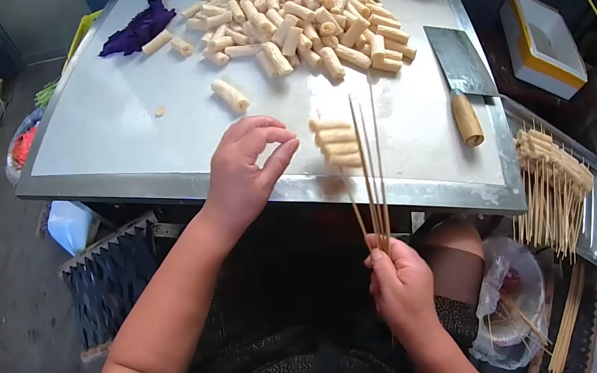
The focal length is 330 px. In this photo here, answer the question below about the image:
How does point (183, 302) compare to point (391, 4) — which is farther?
point (391, 4)

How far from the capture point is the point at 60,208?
0.682 meters

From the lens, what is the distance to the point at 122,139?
47.3 centimetres

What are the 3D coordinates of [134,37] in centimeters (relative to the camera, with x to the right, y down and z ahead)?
(-32.3, -29.4, 53.7)

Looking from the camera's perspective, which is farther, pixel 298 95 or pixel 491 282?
pixel 491 282

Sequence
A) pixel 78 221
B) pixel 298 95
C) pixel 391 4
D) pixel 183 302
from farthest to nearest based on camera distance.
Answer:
pixel 78 221 → pixel 391 4 → pixel 298 95 → pixel 183 302

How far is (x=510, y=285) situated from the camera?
66.3 centimetres

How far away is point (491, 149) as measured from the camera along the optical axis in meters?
0.443

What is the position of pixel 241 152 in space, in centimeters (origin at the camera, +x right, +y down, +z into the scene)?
(-5.7, -3.4, 32.6)

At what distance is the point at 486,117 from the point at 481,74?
3.50 inches

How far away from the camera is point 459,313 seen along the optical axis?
1.320 ft

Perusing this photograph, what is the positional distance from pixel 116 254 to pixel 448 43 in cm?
80.3

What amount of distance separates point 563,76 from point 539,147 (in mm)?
408

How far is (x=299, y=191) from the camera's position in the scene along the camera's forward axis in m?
0.428

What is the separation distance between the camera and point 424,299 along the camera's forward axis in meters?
0.304

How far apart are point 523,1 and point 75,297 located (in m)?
1.610

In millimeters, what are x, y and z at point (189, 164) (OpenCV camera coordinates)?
(-155, -33, 451)

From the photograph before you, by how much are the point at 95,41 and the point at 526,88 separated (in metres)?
1.151

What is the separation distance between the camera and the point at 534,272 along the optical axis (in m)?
0.627

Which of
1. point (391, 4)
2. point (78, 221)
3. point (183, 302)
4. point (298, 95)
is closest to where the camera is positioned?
point (183, 302)

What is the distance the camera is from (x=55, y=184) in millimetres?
451

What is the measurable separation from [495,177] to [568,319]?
1.744 feet
